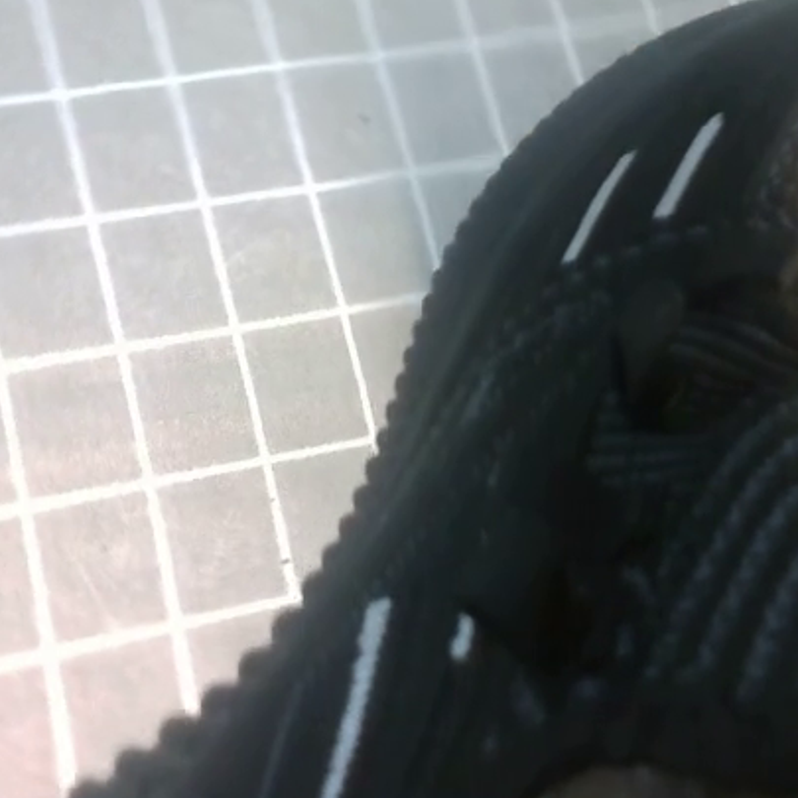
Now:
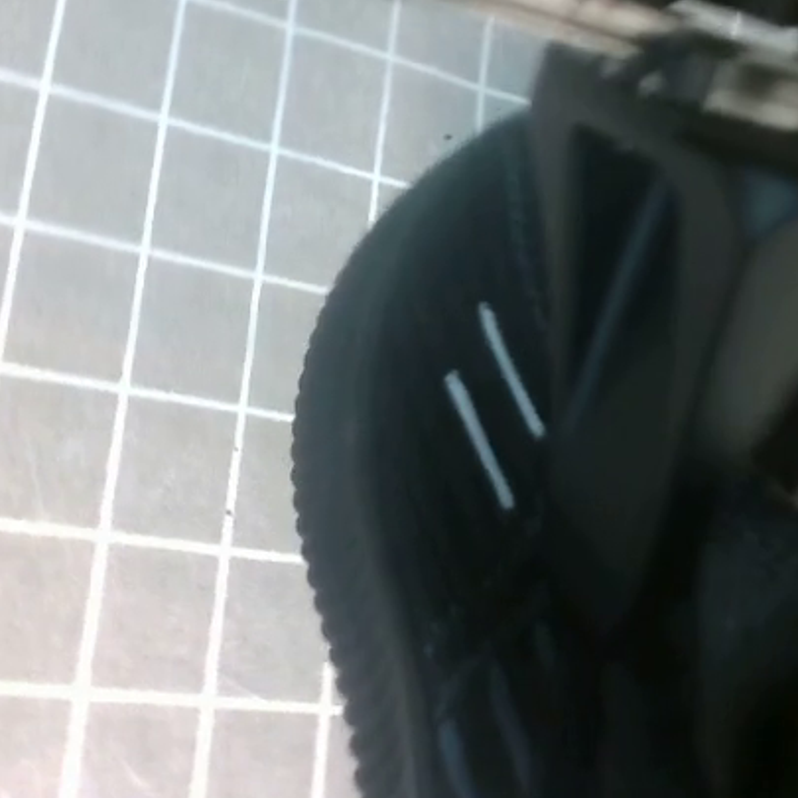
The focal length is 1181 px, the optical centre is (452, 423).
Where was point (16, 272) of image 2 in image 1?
[10, 414]
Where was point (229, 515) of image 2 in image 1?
[289, 563]
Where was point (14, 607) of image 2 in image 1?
[123, 720]
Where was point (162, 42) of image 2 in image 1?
[64, 142]
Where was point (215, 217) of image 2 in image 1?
[174, 289]
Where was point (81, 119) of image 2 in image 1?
[16, 246]
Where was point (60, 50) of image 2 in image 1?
out of view
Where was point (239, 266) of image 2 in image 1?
[213, 326]
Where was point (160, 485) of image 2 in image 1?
[214, 559]
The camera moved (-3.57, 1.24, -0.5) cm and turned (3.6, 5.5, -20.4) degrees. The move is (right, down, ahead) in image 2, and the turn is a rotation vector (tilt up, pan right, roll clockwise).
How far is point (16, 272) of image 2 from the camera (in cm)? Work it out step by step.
Match in image 1: (10, 414)
Lens distortion: small
Corrected for the turn = (10, 414) rotated by (-3.6, -5.5, 20.4) degrees = (-101, 308)
Shift in x = -101 - 16 = -117 px
Pixels from centre = -101 - 452 = -553 px
Depth = (focal length * move right - pixels from centre * move ahead) / shift = (1181 * (-3.57) - (-553) * (-0.5)) / (-117) = (-4216.17 - 276.5) / (-117) = -4492.67 / (-117) = 38.4 cm
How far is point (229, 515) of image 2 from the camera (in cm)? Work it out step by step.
Match in image 1: (289, 563)
Lens distortion: small
Corrected for the turn = (289, 563) rotated by (-3.6, -5.5, 20.4) degrees = (119, 553)
Shift in x = 119 - 229 = -110 px
Pixels from centre = 119 - 452 = -333 px
Depth = (focal length * move right - pixels from centre * move ahead) / shift = (1181 * (-3.57) - (-333) * (-0.5)) / (-110) = (-4216.17 - 166.5) / (-110) = -4382.67 / (-110) = 39.8 cm
